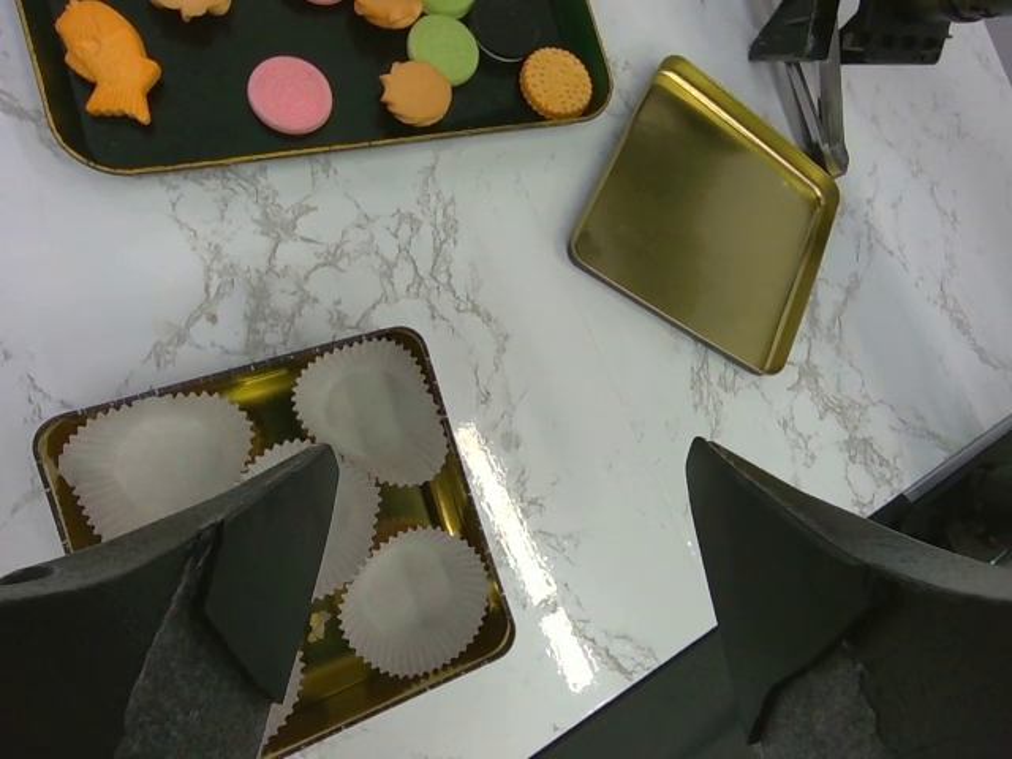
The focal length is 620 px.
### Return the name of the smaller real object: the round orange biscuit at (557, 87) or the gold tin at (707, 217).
round orange biscuit

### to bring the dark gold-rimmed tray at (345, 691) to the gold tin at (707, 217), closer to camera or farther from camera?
farther

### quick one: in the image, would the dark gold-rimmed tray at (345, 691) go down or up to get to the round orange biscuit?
up

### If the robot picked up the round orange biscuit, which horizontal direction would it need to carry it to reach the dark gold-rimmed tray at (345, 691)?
left

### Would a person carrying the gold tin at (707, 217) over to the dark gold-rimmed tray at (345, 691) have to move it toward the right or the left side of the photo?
left

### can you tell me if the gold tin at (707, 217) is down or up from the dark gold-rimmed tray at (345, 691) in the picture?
up

